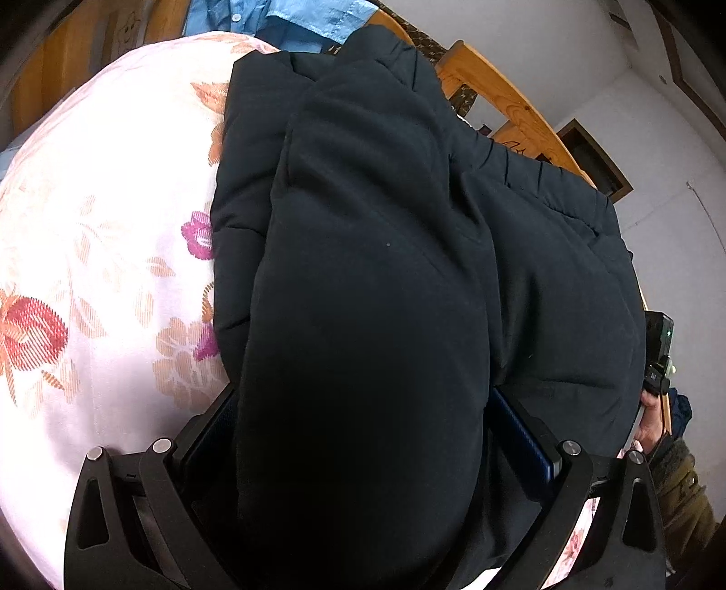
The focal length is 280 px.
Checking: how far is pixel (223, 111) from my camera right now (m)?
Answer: 0.116 m
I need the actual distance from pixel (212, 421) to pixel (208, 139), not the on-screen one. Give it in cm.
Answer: 12.9 cm
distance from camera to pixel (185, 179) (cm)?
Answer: 9.2 cm
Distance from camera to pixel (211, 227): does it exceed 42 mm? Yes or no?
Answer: Yes
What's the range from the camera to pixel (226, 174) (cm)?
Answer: 10.1 cm
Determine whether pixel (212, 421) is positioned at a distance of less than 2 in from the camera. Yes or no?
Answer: No
